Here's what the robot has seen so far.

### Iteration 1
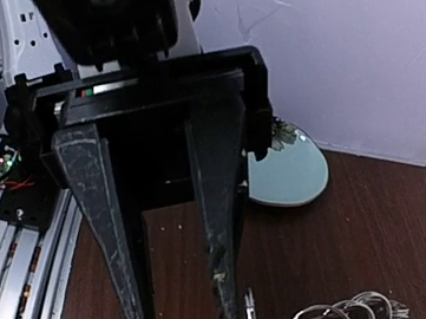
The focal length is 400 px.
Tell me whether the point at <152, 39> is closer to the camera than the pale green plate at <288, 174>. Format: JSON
{"result": true}
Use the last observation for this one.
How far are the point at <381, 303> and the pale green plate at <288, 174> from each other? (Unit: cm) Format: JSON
{"result_cm": 23.5}
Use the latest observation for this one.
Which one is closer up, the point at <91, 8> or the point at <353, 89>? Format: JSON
{"result": "point at <91, 8>"}

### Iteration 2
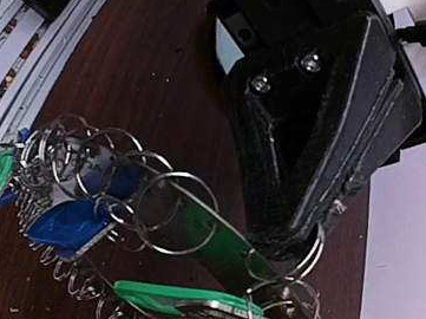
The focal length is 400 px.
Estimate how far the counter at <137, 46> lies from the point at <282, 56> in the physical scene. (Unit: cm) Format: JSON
{"result_cm": 37.0}
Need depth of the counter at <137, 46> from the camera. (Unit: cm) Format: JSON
{"result_cm": 47.4}
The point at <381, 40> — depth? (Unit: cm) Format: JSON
{"result_cm": 12.0}

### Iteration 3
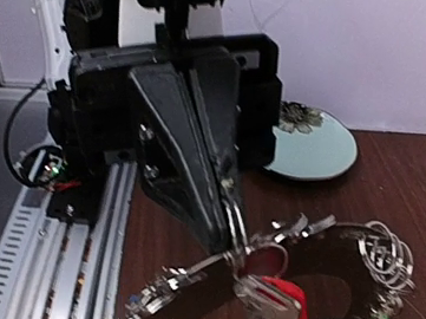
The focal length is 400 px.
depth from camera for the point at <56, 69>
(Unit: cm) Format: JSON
{"result_cm": 43.3}
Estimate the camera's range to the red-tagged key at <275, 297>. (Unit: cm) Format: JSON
{"result_cm": 12.8}
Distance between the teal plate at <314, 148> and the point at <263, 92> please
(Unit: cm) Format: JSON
{"result_cm": 45.5}
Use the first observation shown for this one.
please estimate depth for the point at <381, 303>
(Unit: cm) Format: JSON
{"result_cm": 47.5}
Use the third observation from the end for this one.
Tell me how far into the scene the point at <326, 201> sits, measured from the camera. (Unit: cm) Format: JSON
{"result_cm": 58.7}
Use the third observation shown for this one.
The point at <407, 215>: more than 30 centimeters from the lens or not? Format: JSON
{"result": true}
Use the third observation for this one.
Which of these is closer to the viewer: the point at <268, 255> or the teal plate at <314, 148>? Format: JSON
{"result": "point at <268, 255>"}
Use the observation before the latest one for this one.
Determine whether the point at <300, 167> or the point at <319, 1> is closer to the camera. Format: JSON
{"result": "point at <300, 167>"}
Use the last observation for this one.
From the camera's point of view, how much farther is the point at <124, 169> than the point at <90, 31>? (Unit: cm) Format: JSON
{"result_cm": 30.4}
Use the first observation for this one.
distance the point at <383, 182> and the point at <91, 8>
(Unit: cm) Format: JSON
{"result_cm": 64.8}
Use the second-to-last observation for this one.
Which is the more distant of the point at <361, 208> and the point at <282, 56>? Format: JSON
{"result": "point at <361, 208>"}
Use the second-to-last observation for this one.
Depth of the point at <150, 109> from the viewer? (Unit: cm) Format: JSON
{"result_cm": 47.1}
